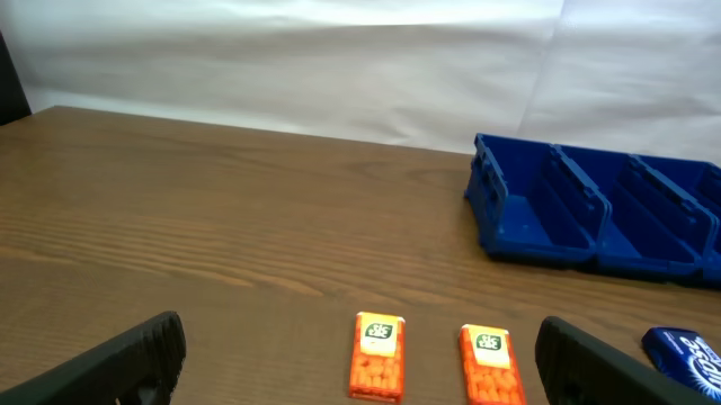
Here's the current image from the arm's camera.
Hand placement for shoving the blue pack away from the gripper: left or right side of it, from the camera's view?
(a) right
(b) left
(b)

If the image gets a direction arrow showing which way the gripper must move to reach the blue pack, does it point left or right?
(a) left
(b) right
(b)

